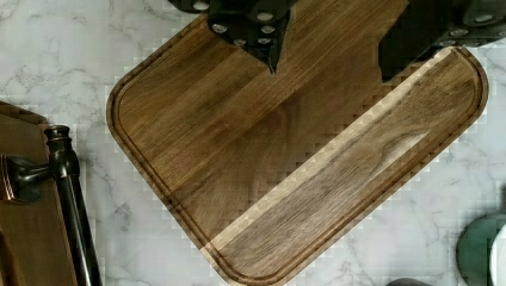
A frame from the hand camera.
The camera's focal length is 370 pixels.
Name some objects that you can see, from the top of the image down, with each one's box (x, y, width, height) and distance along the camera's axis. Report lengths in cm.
- wooden cutting board: [107, 0, 381, 285], 42.7 cm
- green and white bowl: [457, 212, 49, 74], 37.7 cm

